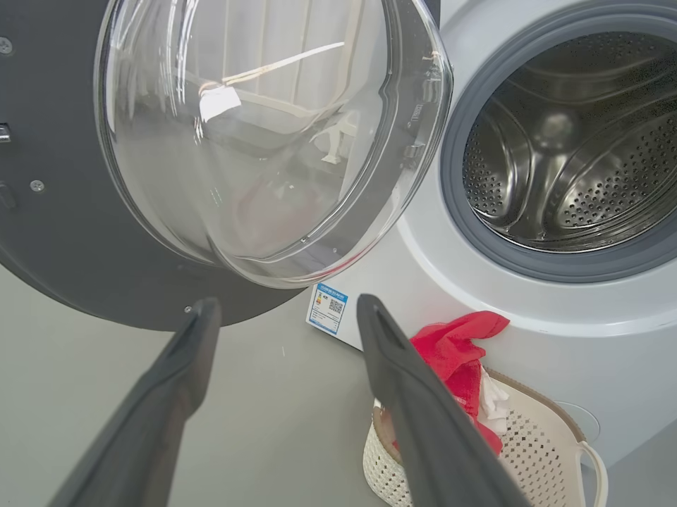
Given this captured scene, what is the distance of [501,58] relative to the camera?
448 mm

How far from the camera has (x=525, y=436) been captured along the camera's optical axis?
59.1 cm

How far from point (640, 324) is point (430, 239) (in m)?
0.310

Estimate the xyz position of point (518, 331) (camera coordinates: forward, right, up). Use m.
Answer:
(0.580, 0.292, -0.128)

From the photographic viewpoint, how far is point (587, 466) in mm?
510

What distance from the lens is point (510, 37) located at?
1.460ft

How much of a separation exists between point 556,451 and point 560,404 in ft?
0.251

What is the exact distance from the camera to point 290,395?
1.925ft

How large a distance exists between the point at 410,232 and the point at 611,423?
1.435 ft

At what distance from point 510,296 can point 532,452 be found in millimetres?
266

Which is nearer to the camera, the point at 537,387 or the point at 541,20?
the point at 541,20

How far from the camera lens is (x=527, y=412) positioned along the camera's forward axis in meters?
0.574

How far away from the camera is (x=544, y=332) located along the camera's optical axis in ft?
1.821

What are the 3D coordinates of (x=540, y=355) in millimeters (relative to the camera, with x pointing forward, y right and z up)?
(577, 327, -166)

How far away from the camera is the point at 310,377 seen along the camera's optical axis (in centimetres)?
62.8
